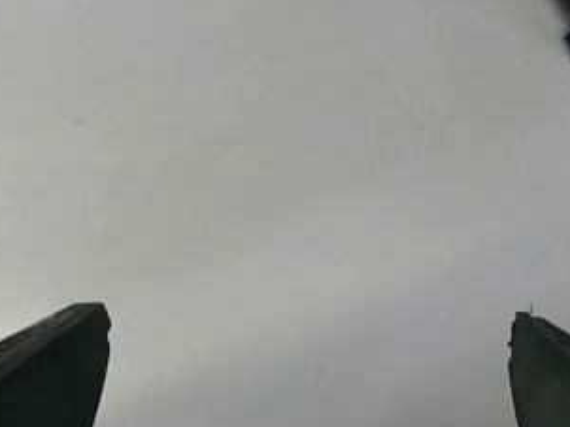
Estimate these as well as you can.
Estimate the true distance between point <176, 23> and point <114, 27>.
3.3 centimetres

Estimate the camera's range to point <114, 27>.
40.3 centimetres

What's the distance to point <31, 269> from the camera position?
36.3 centimetres

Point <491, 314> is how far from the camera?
41.6 centimetres

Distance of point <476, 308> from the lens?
41.4 centimetres

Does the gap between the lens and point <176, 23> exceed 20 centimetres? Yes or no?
Yes

